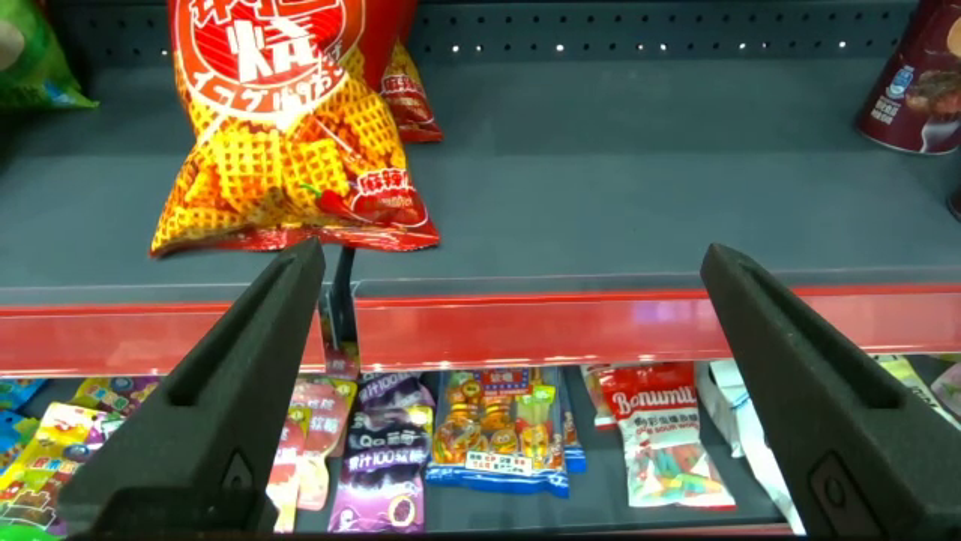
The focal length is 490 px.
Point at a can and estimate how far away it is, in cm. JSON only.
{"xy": [909, 117], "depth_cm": 34.6}
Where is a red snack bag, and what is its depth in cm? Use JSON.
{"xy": [295, 175], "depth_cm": 24.2}
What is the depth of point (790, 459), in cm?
9.0
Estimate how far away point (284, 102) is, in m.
0.237
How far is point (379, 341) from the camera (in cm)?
25.7
